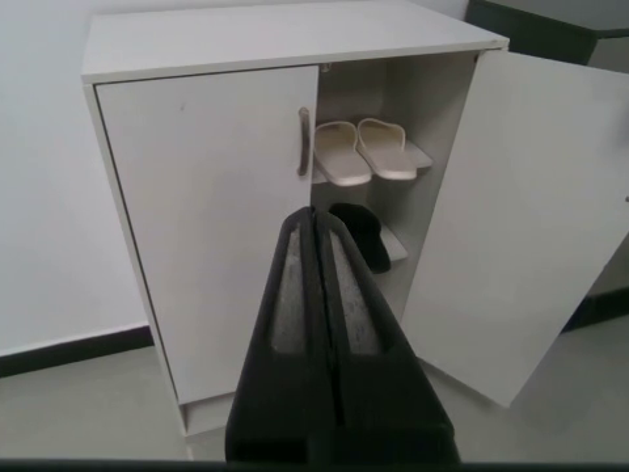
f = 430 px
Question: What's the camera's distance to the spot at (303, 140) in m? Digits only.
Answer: 0.489

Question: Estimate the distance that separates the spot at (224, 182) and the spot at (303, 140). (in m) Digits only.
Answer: 0.101

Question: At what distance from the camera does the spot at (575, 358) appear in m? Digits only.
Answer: 1.082

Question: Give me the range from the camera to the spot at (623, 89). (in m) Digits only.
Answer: 0.491

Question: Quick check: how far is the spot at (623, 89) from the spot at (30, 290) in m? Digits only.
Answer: 0.957

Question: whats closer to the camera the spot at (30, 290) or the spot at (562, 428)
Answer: spot at (30, 290)

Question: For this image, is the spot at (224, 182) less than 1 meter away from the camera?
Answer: yes

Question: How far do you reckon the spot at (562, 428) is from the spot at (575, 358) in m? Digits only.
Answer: 0.196

